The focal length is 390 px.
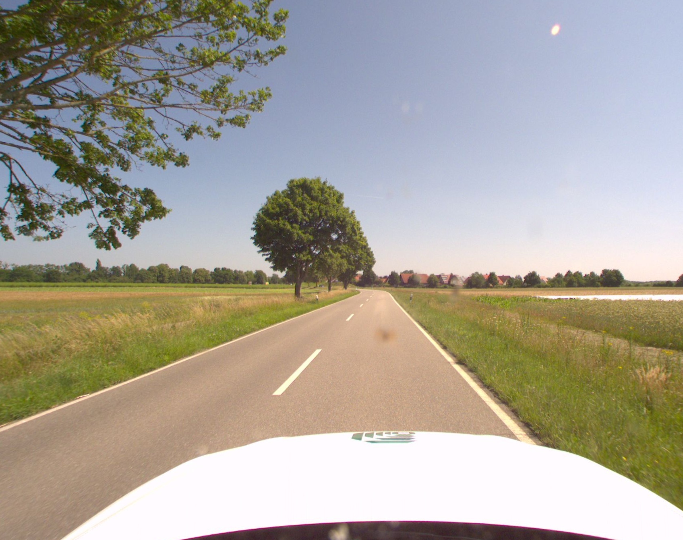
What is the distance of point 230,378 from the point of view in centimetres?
682

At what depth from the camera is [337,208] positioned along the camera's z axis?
3693 centimetres

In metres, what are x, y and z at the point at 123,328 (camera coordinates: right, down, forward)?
(-5.70, 1.54, 10.88)

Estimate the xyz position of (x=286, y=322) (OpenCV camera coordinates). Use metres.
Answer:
(-2.37, 2.32, 17.72)

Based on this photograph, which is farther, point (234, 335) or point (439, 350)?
point (234, 335)

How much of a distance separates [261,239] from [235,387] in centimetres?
3400

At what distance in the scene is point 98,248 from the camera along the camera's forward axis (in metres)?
11.3

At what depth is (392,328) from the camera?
13962 millimetres

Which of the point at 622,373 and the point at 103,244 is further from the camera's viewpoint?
the point at 103,244

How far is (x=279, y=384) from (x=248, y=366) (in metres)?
1.81

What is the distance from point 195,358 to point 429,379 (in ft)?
17.6

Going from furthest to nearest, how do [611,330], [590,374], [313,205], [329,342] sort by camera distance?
[313,205], [611,330], [329,342], [590,374]

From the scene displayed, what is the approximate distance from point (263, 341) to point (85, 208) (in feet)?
18.1

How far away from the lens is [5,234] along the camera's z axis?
10965 mm

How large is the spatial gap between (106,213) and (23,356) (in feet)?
13.7

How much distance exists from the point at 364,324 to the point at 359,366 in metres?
8.04

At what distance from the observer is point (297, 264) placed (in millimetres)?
35132

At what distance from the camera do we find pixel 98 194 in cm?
1014

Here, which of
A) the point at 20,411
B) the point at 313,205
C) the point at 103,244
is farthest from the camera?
the point at 313,205

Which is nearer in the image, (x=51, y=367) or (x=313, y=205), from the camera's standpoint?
(x=51, y=367)

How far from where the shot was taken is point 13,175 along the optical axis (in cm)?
971

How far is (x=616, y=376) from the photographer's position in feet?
19.0

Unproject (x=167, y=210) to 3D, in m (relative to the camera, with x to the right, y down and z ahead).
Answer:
(-5.15, -1.76, 12.38)
